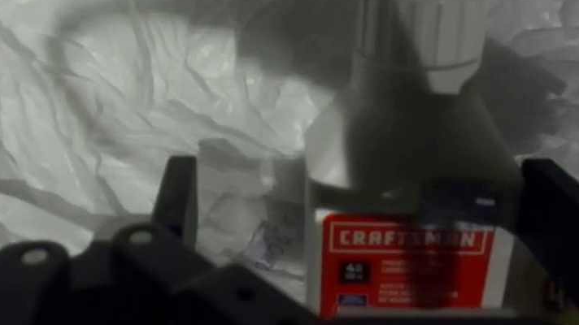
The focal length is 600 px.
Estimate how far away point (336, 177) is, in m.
0.16
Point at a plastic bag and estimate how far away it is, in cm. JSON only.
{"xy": [64, 14], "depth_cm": 17.9}
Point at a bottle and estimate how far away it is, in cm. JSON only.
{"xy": [415, 175], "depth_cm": 15.0}
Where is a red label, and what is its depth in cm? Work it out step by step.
Location: (400, 264)
Edge pixels: (321, 266), (487, 269)
Span in pixels = sqrt((487 - 321)^2 + (269 - 266)^2) = 166 px
Physical span ≈ 4.3 cm
Distance = focal length * physical span / span in pixels = 600 * 4.3 / 166 = 15.5 cm
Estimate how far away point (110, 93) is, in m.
0.19
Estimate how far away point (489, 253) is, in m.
0.15
